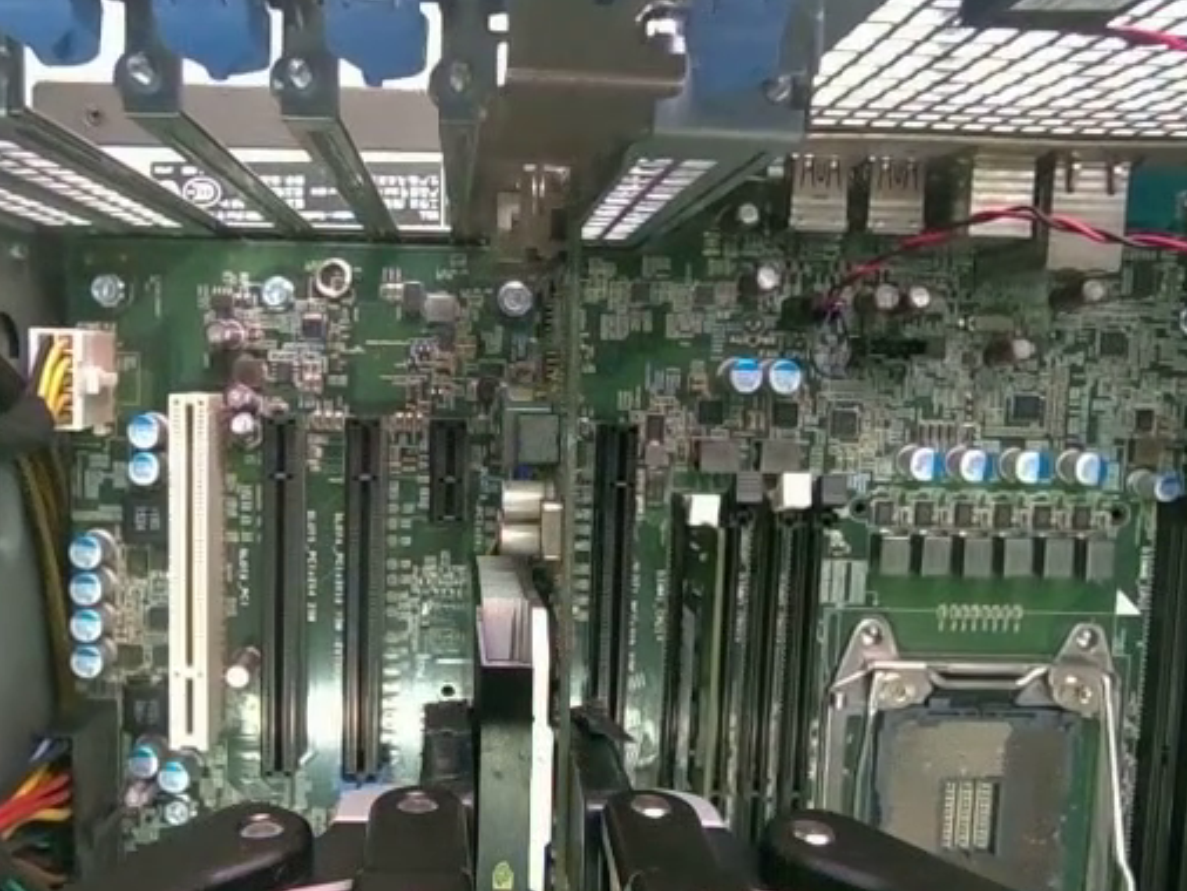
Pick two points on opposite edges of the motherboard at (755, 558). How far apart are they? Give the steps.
Actual size ~ 27.0 cm
Opposite edges: (73, 581), (1151, 546)
Apparent size = sqrt((1151 - 73)**2 + (581 - 546)**2) = 1079 px
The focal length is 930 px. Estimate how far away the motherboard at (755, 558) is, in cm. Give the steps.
Depth = focal length * actual size / apparent size = 930 * 27.0 / 1079 = 23.3 cm
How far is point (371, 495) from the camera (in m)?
0.227
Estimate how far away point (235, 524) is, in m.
0.229
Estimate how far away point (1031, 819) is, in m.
0.236
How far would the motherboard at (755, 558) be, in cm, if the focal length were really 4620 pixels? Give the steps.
Depth = focal length * actual size / apparent size = 4620 * 27.0 / 1079 = 115.6 cm
